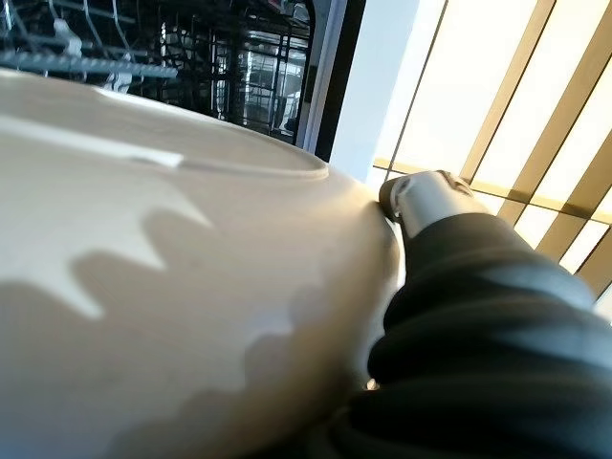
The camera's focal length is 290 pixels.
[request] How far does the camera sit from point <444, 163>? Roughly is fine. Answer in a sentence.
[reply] It's about 30 inches away.
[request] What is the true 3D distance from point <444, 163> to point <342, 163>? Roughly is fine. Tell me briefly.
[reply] Around 25 inches, point to point.
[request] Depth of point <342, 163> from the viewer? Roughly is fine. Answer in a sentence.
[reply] I'd say 10 inches.
